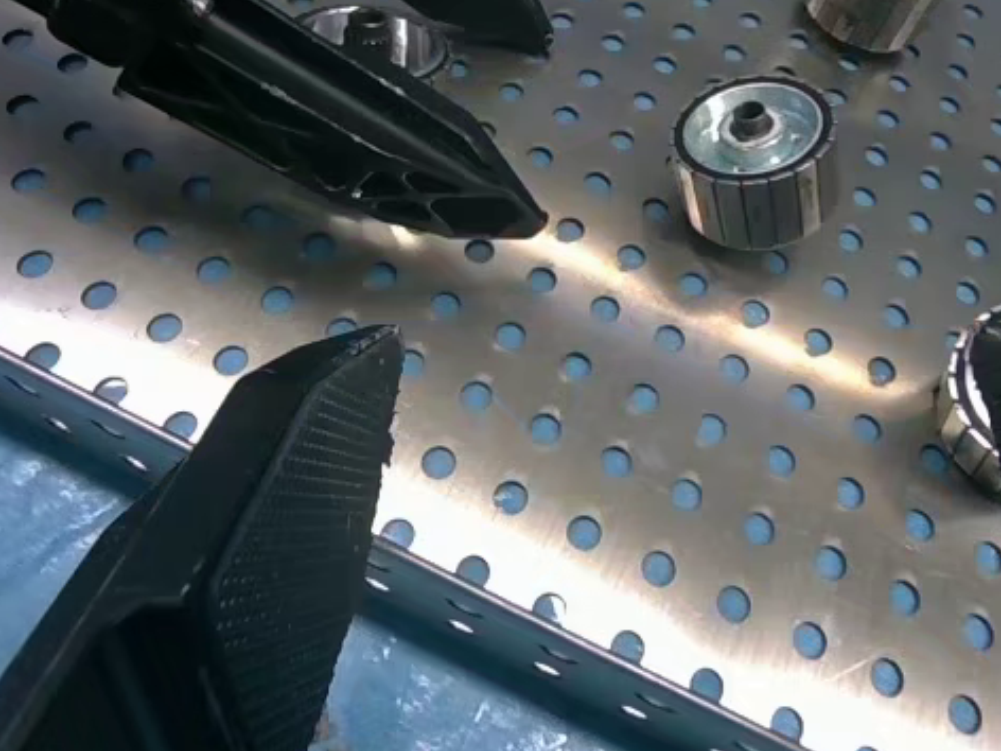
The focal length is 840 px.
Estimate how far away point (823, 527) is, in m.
0.171
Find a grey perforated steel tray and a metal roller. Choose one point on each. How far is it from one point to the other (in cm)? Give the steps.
Grey perforated steel tray: at (669, 435), depth ≈ 17.5 cm
Metal roller: at (753, 141), depth ≈ 18.6 cm
Offset across the image ≈ 6.6 cm
Depth offset = 18.6 - 17.5 = 1.1 cm
Distance = √(offset across the image² + depth offset²) = √(6.6² + 1.1²) = 6.7 cm
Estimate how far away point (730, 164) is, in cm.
18.8
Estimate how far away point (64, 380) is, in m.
0.149
